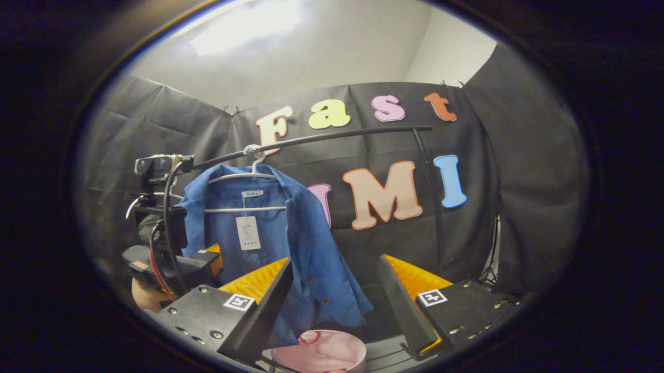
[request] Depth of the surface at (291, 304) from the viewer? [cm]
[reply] 37.1 cm
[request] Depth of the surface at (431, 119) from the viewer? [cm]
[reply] 79.6 cm
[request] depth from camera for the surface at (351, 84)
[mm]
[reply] 958 mm
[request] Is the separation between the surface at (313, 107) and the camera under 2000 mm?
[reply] yes
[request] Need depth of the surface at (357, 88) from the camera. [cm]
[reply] 94.1 cm
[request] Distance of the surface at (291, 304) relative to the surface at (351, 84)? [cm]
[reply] 139.7 cm
